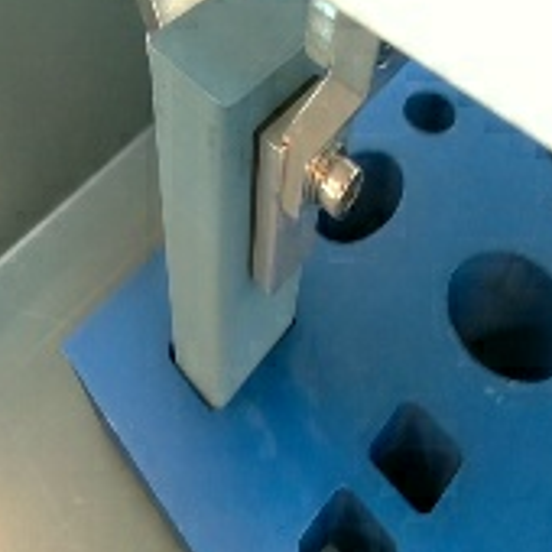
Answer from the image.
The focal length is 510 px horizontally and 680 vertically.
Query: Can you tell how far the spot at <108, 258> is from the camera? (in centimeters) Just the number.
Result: 26.0
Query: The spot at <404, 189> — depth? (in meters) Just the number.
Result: 0.211
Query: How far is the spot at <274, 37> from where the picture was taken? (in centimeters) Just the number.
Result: 11.0
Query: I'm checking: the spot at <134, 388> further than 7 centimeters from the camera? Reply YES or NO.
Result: YES
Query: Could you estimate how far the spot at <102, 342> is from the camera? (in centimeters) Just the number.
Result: 17.9
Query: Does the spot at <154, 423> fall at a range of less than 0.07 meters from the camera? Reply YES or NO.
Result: NO
